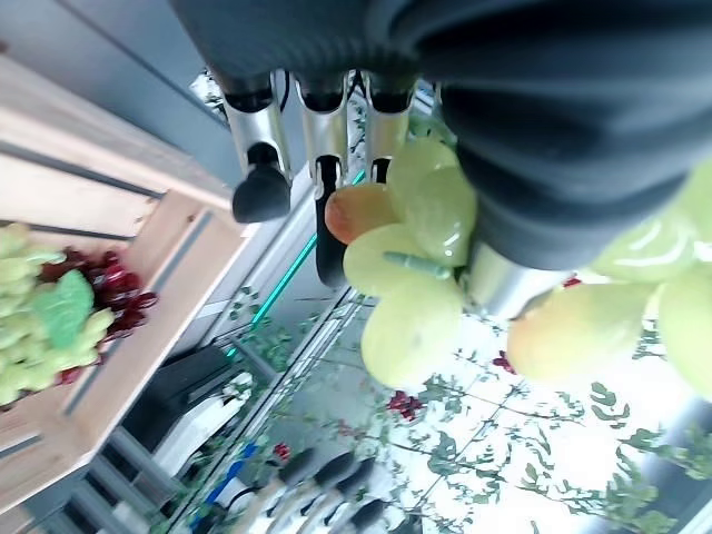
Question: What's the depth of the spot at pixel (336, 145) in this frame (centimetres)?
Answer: 14.7 cm.

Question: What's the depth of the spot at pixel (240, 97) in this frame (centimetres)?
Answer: 9.7 cm.

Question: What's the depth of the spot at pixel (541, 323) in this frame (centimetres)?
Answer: 9.1 cm.

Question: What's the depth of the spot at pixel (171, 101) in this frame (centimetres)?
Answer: 37.3 cm.

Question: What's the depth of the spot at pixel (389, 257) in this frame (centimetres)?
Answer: 9.0 cm.

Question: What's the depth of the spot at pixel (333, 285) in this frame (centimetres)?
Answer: 13.0 cm.

